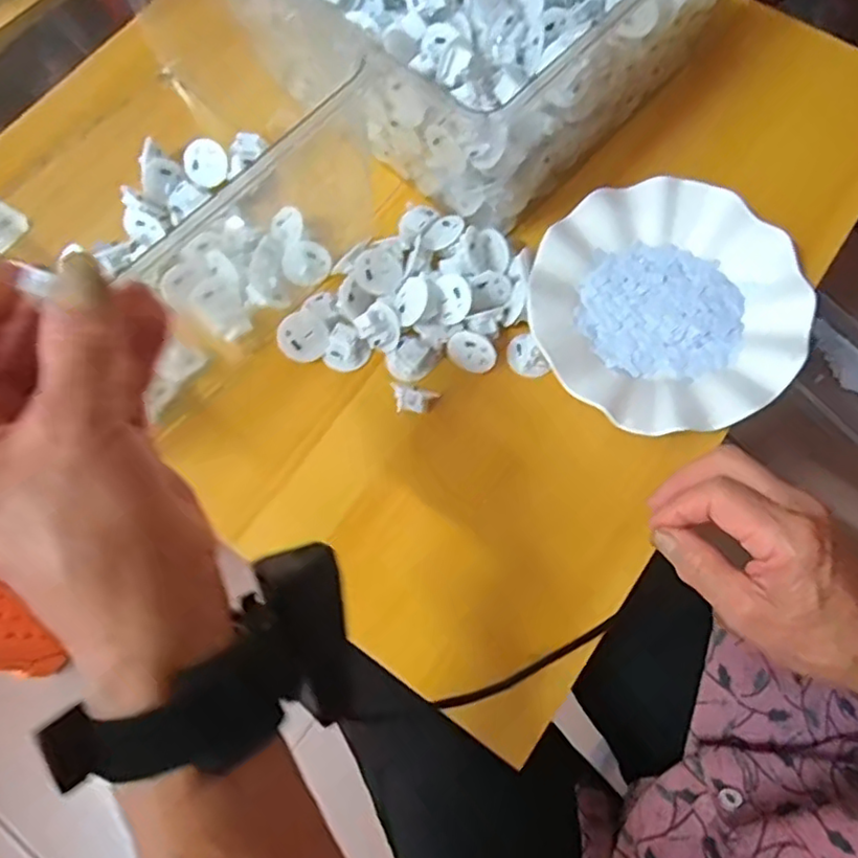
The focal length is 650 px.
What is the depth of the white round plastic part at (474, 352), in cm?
43.3
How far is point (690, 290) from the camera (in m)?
0.432
